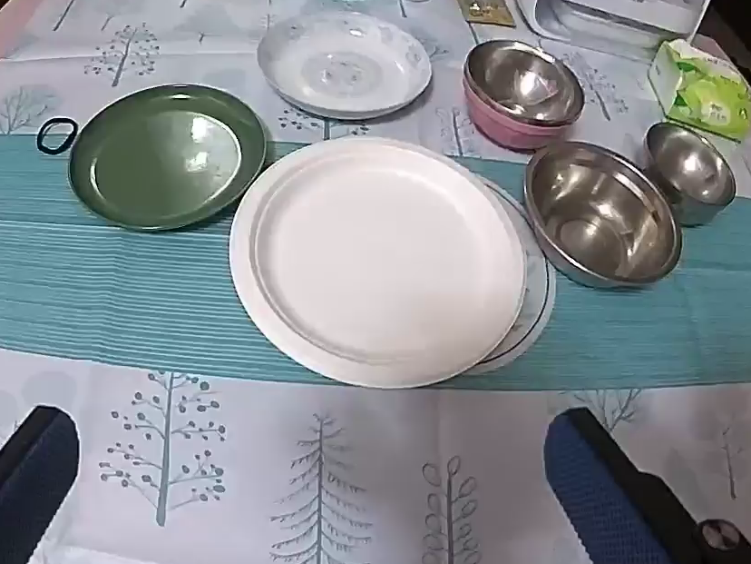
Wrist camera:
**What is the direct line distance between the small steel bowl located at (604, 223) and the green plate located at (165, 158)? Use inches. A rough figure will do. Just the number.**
16

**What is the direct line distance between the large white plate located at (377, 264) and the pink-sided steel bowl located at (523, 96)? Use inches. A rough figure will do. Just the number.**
10

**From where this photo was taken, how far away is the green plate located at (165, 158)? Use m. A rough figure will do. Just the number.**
0.47

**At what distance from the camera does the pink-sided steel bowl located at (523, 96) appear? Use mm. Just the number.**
508

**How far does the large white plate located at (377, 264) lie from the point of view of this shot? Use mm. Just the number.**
427

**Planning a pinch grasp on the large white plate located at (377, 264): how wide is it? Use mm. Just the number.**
230

